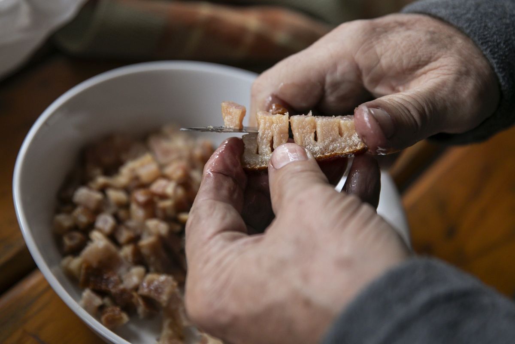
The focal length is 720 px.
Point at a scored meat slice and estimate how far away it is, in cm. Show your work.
Pixel: (303, 135)
Endpoints: (243, 141), (357, 133)
Apparent size = √((357 - 243)² + (141 - 133)²) = 114 px
True size ≈ 6.5 cm
Distance from the camera = focal length · true size / apparent size = 720 · 6.5 / 114 = 41.1 cm
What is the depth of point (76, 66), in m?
0.603
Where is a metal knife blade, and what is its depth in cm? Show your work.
Pixel: (219, 129)
Endpoints: (180, 129), (257, 130)
Apparent size = √((257 - 180)² + (130 - 129)²) = 77 px
True size ≈ 4.4 cm
Distance from the camera = focal length · true size / apparent size = 720 · 4.4 / 77 = 41.1 cm
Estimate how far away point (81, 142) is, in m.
0.531
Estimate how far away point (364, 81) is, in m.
0.481
